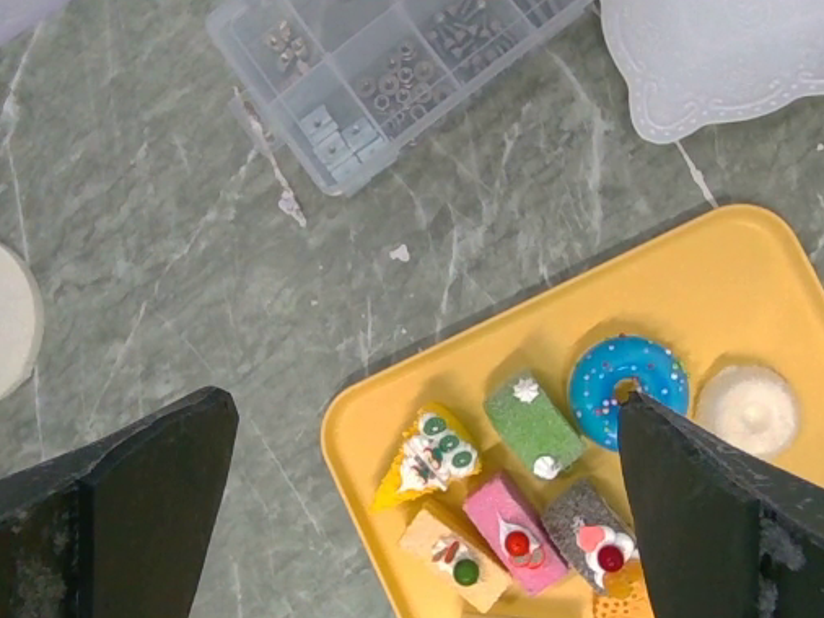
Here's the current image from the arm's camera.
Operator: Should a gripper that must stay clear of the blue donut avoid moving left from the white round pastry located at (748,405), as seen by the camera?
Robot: yes
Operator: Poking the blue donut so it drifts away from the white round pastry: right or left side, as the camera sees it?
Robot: right
